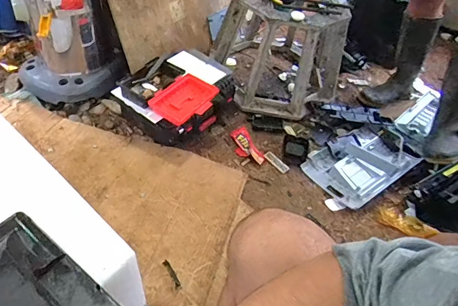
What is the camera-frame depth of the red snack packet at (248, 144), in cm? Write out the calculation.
Edges: (235, 128), (259, 165)
Actual size parallel to the image plane ~ 14.3 cm
Size in pixels = sqrt((259 - 235)**2 + (165 - 128)**2) = 44 px
Focal length ~ 380 px
Distance = focal length * actual size / size in pixels = 380 * 14.3 / 44 = 123.5 cm
